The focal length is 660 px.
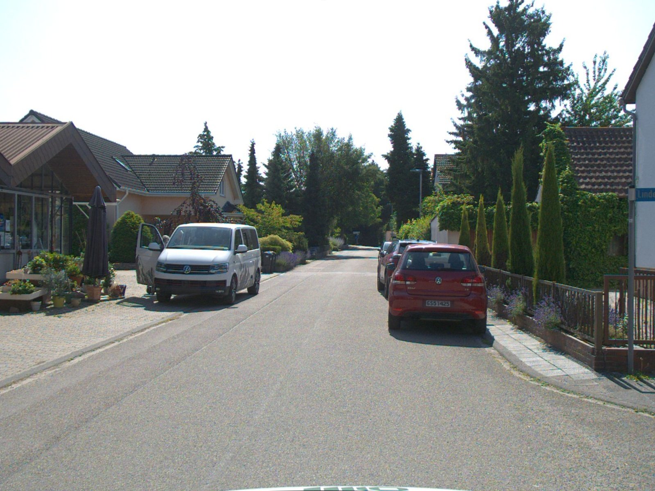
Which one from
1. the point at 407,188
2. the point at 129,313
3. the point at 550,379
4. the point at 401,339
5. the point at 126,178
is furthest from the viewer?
the point at 407,188

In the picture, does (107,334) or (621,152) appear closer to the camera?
(107,334)

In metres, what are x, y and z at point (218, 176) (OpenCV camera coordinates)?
(-6.61, -3.96, 39.97)

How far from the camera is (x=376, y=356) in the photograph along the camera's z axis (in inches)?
359

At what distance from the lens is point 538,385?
772 cm

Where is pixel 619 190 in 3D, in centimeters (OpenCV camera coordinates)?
(982, -177, 2236)

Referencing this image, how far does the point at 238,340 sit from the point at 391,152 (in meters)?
53.7

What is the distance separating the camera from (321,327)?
463 inches

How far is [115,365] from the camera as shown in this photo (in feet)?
28.1

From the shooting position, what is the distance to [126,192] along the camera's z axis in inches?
1435

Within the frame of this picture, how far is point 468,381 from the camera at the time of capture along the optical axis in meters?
7.64

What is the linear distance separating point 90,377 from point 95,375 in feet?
0.27

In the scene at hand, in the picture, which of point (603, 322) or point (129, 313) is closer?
point (603, 322)

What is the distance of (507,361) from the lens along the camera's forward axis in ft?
30.1

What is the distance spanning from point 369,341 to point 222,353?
7.73 ft

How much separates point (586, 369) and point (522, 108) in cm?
4372

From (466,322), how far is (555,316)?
2025mm

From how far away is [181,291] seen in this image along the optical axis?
15544 millimetres

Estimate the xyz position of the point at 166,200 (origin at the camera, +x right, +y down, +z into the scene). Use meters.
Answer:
(-9.52, -2.53, 39.03)

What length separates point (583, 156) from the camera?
23.8 metres

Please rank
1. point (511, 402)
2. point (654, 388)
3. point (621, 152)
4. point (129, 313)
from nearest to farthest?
1. point (511, 402)
2. point (654, 388)
3. point (129, 313)
4. point (621, 152)

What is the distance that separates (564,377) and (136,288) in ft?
47.9
